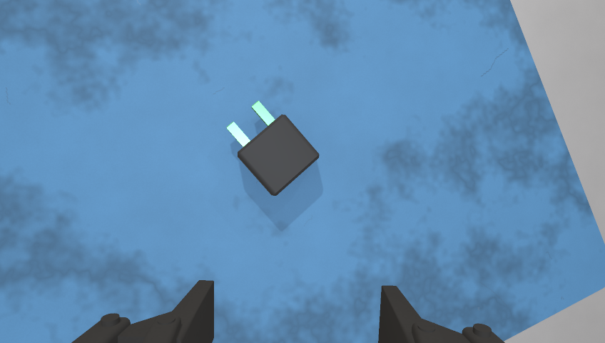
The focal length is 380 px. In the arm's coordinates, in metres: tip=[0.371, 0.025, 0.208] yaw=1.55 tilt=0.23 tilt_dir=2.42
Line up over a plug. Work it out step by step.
Plug: pixel (275, 151)
Where the gripper would land: (271, 252)
Offset right in the image ≈ -0.001 m
Offset up in the image ≈ 0.069 m
Image right, in the arm's axes = (cos(yaw), sin(yaw)) = (cos(1.55), sin(1.55)) = (0.021, 1.000)
Image up, in the arm's axes = (-sin(yaw), cos(yaw)) = (-1.000, 0.021)
Move = offset right × image right + offset up × image up = -0.001 × (0.021, 1.000) + 0.069 × (-1.000, 0.021) = (-0.069, 0.000) m
Goal = tip + move = (0.371, 0.025) + (-0.069, 0.000) = (0.302, 0.025) m
Length of the move = √((-0.069)² + 0.000²) = 0.069 m
Lined up before the move (within 0.02 m)? 0.069 ≥ 0.02, so no
